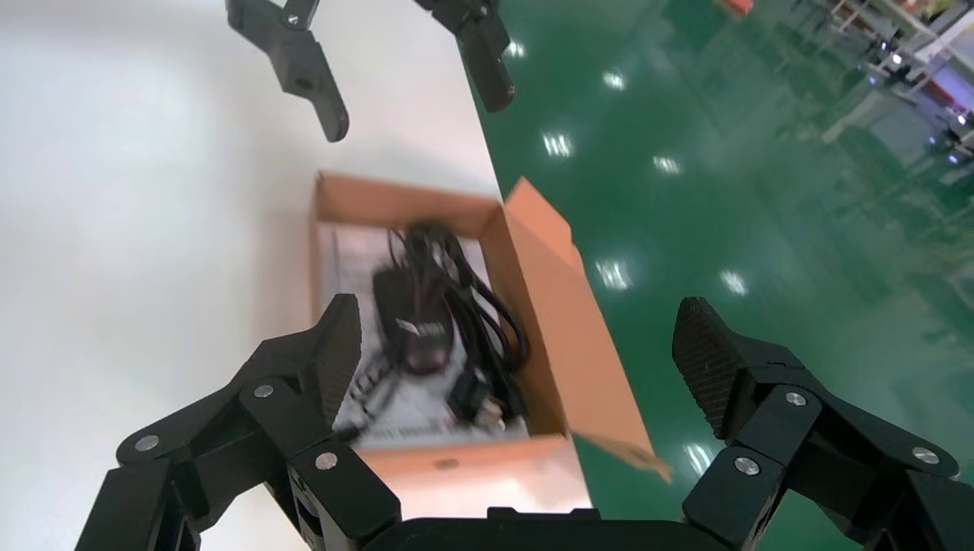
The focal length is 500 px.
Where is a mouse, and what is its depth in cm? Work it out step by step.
Pixel: (414, 320)
Opposite edges: (379, 326), (449, 313)
Size in pixels = sqrt((449 - 379)^2 + (326 - 313)^2) = 71 px
Physical size ≈ 5.9 cm
Distance from the camera = focal length * physical size / size in pixels = 500 * 5.9 / 71 = 41.5 cm
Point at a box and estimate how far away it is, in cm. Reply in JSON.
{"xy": [586, 412], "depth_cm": 45.1}
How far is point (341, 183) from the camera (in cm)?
42.8
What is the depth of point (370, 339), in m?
0.41
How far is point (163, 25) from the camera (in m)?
0.52
